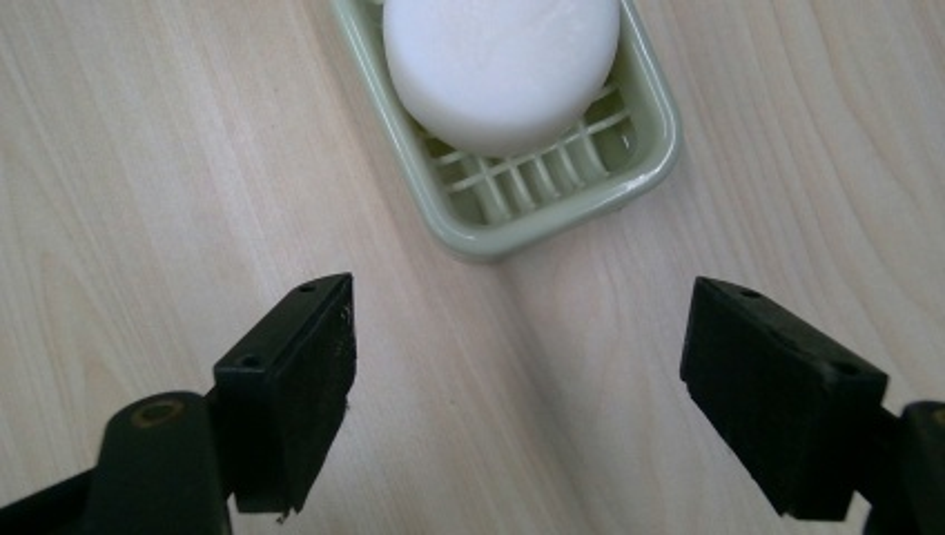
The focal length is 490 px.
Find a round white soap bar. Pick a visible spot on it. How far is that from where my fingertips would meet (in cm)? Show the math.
Where the fingertips would meet: at (510, 295), depth ~ 11.2 cm
Round white soap bar: at (500, 63), depth ~ 12.5 cm
Forward = object depth - fingertip depth = 12.5 - 11.2 = 1.3 cm
Right of the fingertips ~ -0.1 cm
Down from the fingertips ~ -5.9 cm
Total distance = sqrt(forward**2 + right**2 + down**2) = sqrt(1.3**2 + (-0.1)**2 + (-5.9)**2) = 6.0 cm
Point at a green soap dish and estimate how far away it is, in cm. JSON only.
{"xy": [498, 203], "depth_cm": 16.2}
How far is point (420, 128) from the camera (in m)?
0.150
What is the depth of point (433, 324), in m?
0.179
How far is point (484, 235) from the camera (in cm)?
14.5
